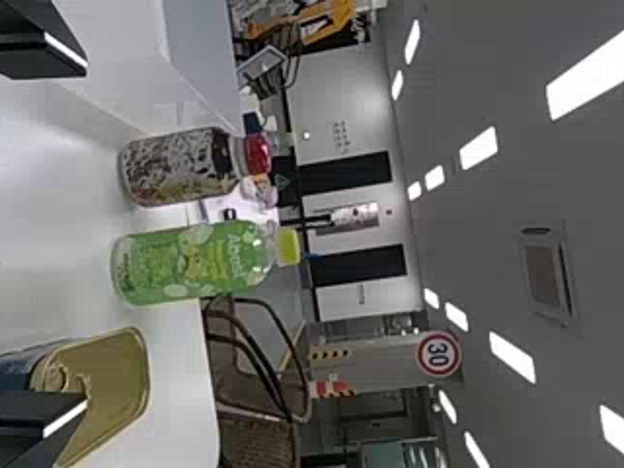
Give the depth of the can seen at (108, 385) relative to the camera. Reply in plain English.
The camera is 0.23 m from the can seen at (108, 385).
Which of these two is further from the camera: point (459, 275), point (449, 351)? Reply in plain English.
Point (459, 275), by depth.
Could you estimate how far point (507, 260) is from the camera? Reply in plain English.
I'd estimate 4.37 m.
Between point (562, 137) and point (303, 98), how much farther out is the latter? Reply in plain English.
by 5.62 m
